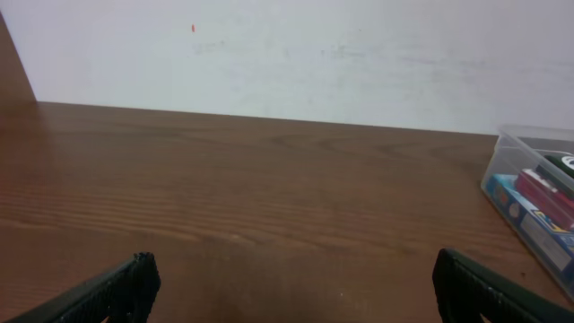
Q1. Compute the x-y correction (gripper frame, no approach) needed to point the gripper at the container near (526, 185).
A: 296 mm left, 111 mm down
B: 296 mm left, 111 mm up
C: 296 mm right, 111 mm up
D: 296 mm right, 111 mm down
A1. D

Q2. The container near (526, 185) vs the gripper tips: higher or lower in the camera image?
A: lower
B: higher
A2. B

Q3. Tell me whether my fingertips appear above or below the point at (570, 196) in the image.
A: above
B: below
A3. B

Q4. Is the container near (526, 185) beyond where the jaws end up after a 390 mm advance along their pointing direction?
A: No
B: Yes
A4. A

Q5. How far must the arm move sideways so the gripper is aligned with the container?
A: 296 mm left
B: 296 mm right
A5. B

